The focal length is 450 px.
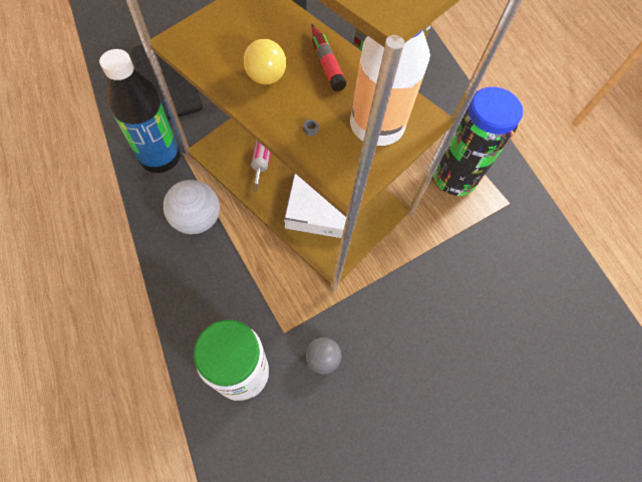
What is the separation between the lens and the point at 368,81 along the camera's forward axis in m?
0.353

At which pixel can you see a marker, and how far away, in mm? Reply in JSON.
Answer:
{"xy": [328, 60], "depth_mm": 434}

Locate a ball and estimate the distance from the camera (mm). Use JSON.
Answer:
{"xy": [323, 355], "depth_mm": 481}

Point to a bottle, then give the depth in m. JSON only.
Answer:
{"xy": [139, 113], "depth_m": 0.506}

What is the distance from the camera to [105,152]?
5.164 feet

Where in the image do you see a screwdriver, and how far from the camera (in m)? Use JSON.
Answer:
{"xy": [260, 162], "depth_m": 0.589}

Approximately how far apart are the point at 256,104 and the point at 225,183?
0.193 metres

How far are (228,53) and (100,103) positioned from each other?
30.5 centimetres

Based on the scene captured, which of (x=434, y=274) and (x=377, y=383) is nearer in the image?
(x=377, y=383)

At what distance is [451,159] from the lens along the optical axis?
1.836 feet

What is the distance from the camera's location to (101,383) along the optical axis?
49.51 inches

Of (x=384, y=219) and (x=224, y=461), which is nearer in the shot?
(x=224, y=461)

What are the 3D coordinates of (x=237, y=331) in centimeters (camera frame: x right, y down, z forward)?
(-7.4, 8.1, 39.7)

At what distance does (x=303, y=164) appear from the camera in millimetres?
400

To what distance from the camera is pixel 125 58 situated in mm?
467

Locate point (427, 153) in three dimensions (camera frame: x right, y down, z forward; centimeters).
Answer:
(15.4, -12.7, 64.5)

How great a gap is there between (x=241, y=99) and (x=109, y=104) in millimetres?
179

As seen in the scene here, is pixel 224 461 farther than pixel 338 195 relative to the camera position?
Yes

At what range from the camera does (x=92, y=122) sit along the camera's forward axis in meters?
1.624

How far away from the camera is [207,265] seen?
558 millimetres

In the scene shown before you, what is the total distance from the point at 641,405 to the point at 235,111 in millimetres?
555
